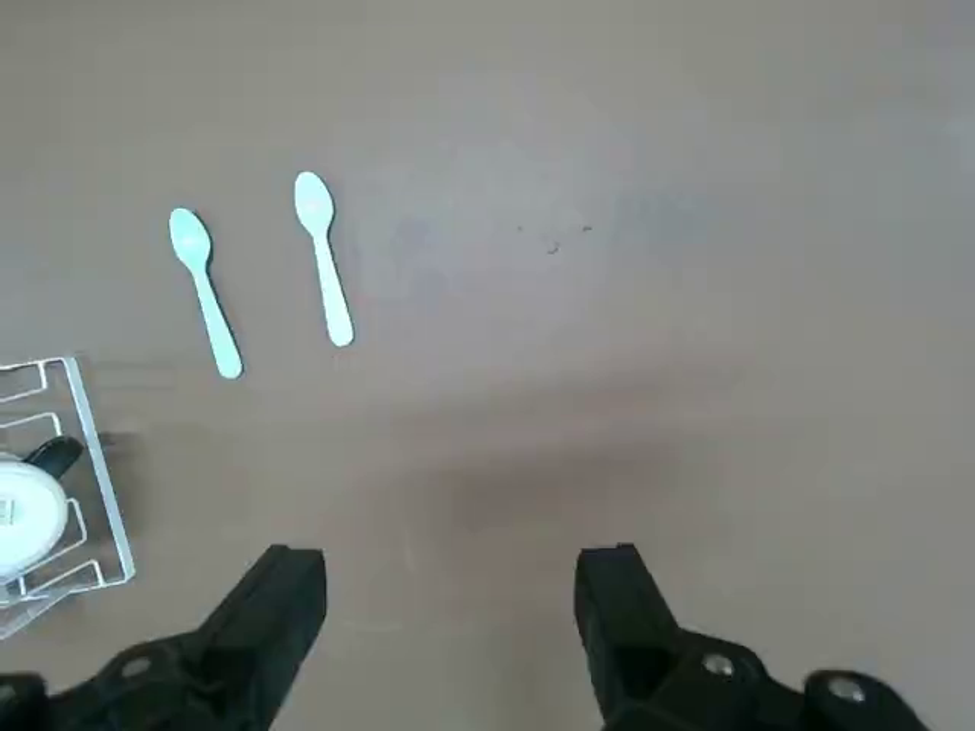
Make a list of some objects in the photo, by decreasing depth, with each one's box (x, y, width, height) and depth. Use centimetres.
white wire dish rack: [0, 358, 134, 282], 55.9 cm
light blue plastic spoon: [169, 209, 73, 170], 53.6 cm
light blue plastic spoon: [294, 172, 59, 175], 53.3 cm
white cup with black handle: [0, 436, 84, 147], 45.5 cm

